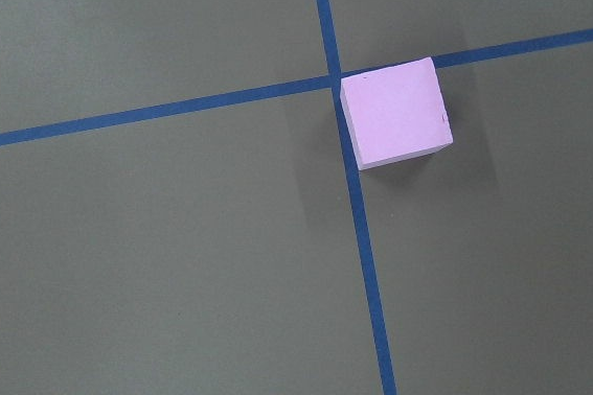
What is the depth value of the light pink cube near (394,114) in inches? Answer in a sentence. -> The z-distance from the camera to the light pink cube near (394,114) is 13 inches.
Before I pick it up, is the light pink cube near (394,114) wider than 1.5 inches? -> yep
